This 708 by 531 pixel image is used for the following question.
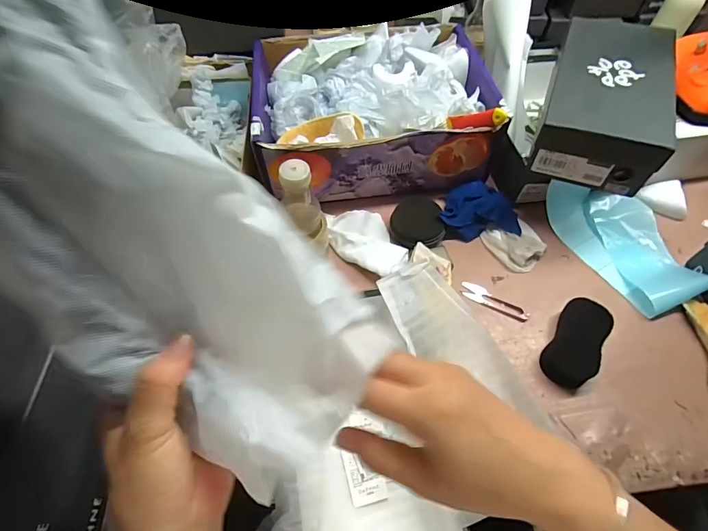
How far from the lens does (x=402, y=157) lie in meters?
0.62

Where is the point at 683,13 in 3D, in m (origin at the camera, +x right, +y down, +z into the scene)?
(0.646, -0.496, 0.755)

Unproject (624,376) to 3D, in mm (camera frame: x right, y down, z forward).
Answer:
(365, 149, 518)

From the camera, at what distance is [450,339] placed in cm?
42.6

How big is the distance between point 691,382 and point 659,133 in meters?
0.33

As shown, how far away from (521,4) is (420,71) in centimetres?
19.6

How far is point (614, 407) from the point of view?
50.0 cm

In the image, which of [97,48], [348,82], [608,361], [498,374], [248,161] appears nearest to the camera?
[97,48]

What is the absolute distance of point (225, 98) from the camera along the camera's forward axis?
0.74m

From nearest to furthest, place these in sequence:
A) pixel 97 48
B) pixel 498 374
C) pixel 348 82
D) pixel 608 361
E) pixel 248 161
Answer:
pixel 97 48, pixel 498 374, pixel 608 361, pixel 248 161, pixel 348 82

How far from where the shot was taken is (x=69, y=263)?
19.5cm

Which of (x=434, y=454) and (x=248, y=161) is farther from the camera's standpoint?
(x=248, y=161)

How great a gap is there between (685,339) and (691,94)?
397mm

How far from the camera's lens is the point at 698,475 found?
456mm

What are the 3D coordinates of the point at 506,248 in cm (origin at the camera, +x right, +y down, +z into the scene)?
(25.0, -2.9, 63.1)

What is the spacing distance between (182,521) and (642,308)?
638 millimetres

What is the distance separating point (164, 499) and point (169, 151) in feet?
0.58

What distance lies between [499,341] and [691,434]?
0.24 m

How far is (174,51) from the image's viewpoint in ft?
2.11

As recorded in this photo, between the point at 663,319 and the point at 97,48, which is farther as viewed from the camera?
the point at 663,319

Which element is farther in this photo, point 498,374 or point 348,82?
point 348,82

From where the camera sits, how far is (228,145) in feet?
2.35

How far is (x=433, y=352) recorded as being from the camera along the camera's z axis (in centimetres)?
43.0
